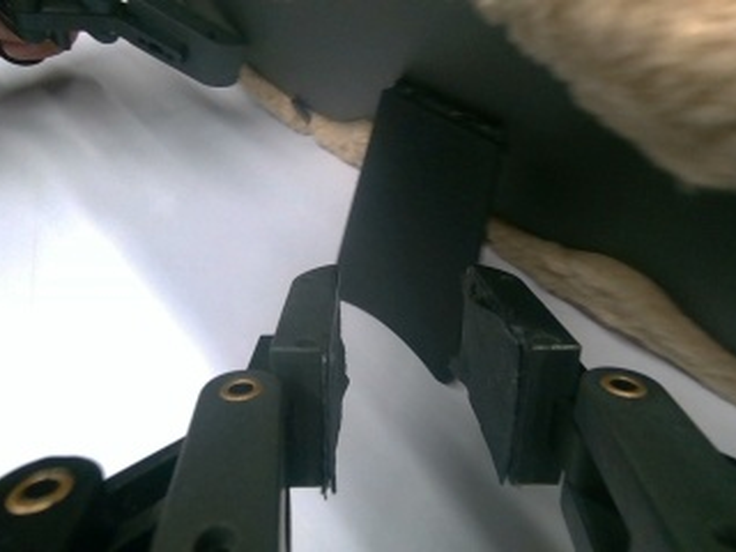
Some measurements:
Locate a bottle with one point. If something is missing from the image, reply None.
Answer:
None
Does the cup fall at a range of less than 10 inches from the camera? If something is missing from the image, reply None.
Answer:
None
